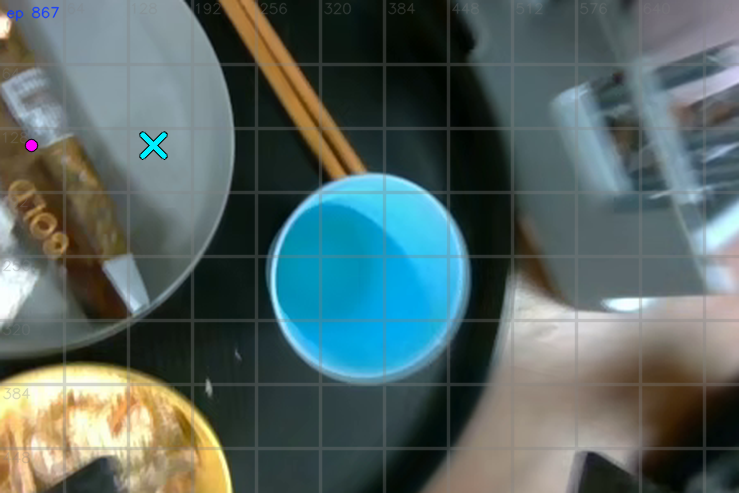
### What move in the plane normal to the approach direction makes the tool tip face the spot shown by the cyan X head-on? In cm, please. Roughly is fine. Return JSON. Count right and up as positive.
{"right_cm": -9, "up_cm": 2}

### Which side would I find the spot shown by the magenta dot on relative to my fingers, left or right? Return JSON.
{"result": "left"}

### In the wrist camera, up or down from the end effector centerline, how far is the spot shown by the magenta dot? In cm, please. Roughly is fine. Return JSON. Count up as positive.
{"up_cm": 3}

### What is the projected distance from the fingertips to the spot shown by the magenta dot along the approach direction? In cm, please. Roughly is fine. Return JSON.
{"result_cm": 15}

